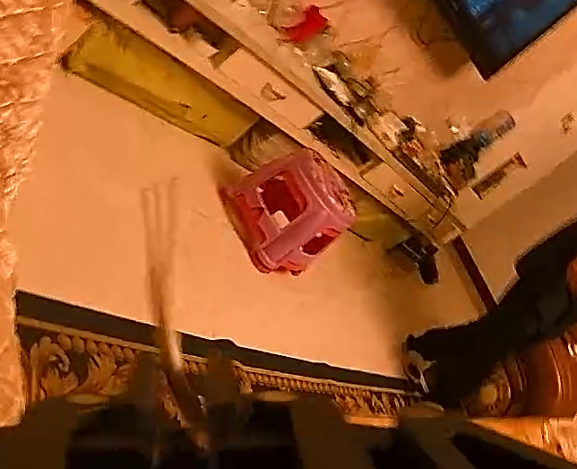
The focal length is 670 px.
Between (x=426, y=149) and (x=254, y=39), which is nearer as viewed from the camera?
(x=254, y=39)

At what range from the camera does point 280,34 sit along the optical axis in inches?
79.46

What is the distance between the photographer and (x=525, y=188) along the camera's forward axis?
376.1 cm

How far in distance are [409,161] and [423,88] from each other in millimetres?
341

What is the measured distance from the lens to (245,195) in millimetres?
1924

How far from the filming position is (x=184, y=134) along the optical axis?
1.975m

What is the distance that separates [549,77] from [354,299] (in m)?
1.537

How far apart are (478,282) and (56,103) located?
3.353 metres

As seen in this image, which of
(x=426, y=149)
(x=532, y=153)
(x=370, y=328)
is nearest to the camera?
(x=370, y=328)

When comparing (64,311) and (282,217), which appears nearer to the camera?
(64,311)

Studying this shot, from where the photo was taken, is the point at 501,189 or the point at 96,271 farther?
the point at 501,189

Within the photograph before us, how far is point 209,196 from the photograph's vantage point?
1.880 metres

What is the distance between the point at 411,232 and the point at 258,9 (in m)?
1.492

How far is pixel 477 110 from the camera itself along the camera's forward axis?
298.1 centimetres

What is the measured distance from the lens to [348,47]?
2.356 meters

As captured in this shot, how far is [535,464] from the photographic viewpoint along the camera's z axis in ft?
0.256

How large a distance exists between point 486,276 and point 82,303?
11.197 ft

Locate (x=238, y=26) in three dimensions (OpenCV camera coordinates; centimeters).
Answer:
(-12.6, -56.2, 173.8)

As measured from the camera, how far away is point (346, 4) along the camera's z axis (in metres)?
2.190

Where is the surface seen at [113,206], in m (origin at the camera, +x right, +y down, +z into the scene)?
(-0.389, -0.061, 1.444)

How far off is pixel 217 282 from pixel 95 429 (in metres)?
1.564

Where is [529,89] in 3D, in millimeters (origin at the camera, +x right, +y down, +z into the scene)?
(1176, -674, 2993)

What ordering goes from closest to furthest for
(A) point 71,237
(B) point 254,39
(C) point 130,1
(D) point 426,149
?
1. (A) point 71,237
2. (C) point 130,1
3. (B) point 254,39
4. (D) point 426,149
